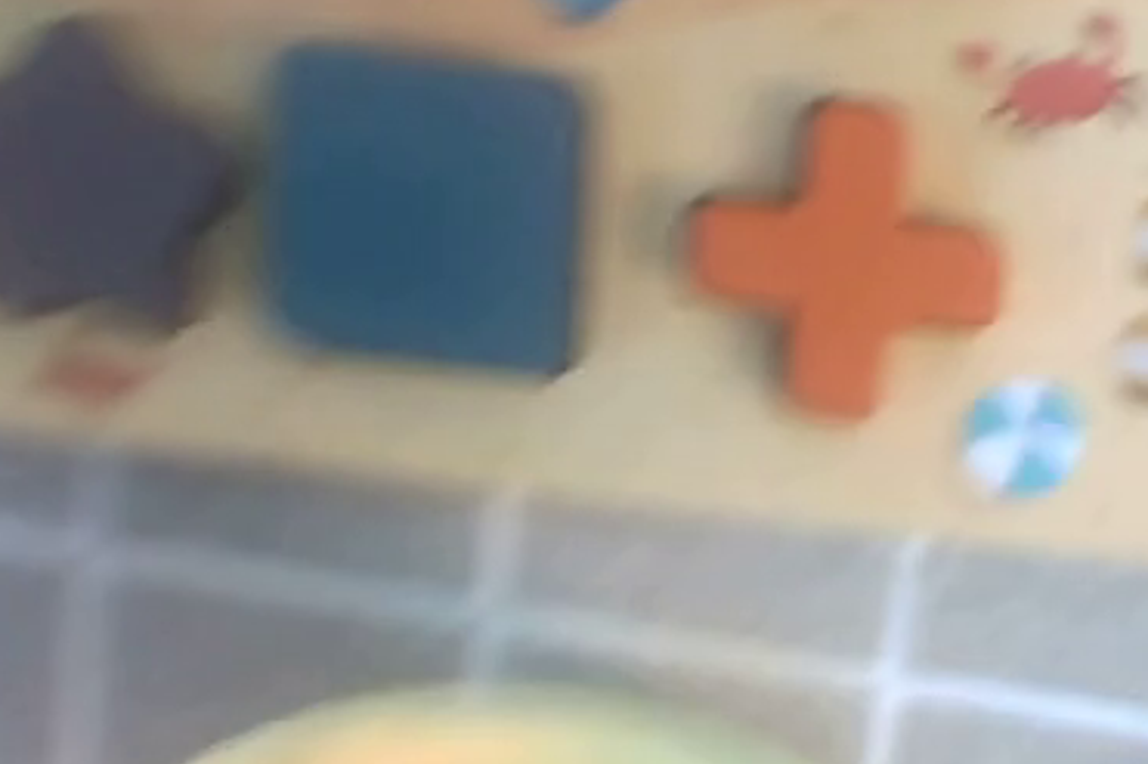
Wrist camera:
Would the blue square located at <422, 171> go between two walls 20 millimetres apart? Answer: No.
